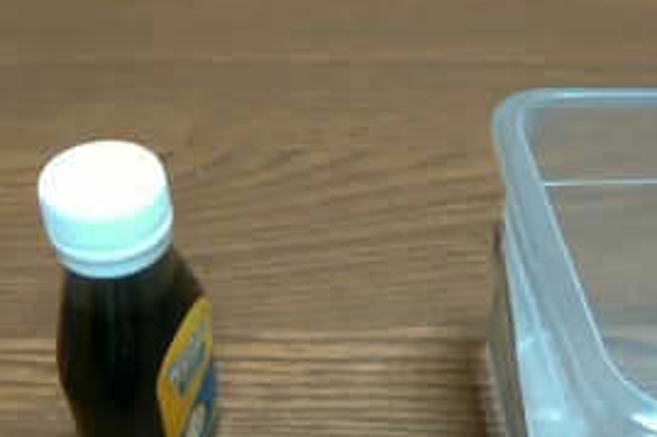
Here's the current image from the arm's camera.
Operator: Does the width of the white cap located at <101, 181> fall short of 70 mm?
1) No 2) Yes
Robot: 2) Yes
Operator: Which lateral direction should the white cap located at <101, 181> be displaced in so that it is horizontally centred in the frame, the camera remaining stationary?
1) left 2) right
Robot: 2) right
